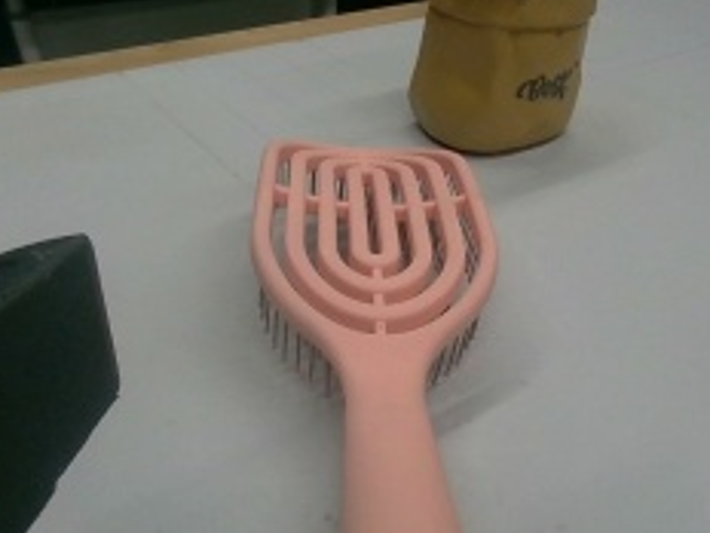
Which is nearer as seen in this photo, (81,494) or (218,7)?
(81,494)

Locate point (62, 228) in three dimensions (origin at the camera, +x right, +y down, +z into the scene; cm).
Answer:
(-11.1, -1.4, 26.5)

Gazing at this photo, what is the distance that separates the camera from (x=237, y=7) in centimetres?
180.6

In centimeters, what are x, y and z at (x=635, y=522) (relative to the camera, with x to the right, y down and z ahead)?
(7.0, 6.4, 15.7)

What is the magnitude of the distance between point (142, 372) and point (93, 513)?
0.158ft

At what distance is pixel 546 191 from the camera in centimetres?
29.4

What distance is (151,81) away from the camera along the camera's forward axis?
395mm

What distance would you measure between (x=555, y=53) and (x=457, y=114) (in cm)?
5.1

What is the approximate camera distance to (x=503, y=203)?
283mm

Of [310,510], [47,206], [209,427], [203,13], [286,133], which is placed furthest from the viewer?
[203,13]

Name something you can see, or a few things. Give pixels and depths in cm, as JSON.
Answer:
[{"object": "hairbrush", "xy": [384, 283], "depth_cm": 18.7}]

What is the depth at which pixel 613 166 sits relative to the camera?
313mm

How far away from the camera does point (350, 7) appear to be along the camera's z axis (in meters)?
1.882

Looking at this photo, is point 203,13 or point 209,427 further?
point 203,13

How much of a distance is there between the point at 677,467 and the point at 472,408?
0.189ft

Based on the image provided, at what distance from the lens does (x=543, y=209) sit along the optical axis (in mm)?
280

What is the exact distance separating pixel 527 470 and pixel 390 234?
3.18 inches

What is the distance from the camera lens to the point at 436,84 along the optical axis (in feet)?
1.026
